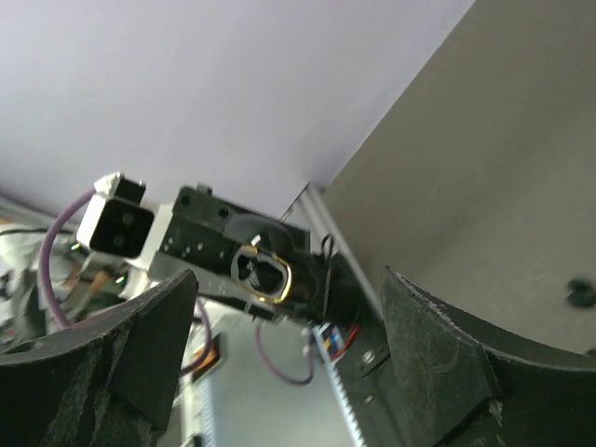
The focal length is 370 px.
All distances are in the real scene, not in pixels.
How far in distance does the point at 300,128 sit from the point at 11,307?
585 mm

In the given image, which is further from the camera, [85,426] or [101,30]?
[101,30]

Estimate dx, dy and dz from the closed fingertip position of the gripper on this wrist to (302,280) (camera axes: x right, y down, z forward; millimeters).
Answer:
(6, 7, 37)

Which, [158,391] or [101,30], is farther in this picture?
[101,30]

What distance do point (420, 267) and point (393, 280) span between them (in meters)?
0.38

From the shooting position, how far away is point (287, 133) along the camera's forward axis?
2.270 feet

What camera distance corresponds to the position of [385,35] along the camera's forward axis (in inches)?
24.63

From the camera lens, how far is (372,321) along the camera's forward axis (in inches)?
20.14

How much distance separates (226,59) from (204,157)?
0.593 ft

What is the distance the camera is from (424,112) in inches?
22.88

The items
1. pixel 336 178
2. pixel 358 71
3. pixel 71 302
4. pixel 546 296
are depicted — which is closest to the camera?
pixel 546 296

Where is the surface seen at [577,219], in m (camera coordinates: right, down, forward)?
(0.279, -0.007, 0.360)

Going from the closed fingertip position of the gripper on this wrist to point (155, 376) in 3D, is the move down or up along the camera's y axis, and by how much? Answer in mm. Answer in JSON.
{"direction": "down", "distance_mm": 23}

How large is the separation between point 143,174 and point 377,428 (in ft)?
1.83

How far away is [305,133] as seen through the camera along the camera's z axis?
27.65 inches

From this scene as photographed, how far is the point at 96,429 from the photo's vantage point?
0.07 metres

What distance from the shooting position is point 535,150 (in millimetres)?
417

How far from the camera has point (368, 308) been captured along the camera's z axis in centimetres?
52.5

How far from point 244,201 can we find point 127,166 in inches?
9.13

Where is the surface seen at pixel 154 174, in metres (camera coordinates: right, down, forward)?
(-0.266, -0.096, 0.672)

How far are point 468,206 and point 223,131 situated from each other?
1.397ft

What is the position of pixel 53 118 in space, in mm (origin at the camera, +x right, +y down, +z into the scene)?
(-385, -170, 568)

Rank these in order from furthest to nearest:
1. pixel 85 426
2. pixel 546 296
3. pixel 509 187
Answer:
pixel 509 187 > pixel 546 296 > pixel 85 426

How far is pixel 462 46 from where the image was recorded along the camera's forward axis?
563 mm

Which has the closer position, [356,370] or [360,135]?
[356,370]

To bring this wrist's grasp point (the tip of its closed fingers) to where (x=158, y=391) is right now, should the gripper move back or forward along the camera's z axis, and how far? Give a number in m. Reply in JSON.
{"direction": "back", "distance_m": 0.044}

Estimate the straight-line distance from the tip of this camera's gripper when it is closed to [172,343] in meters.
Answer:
0.05
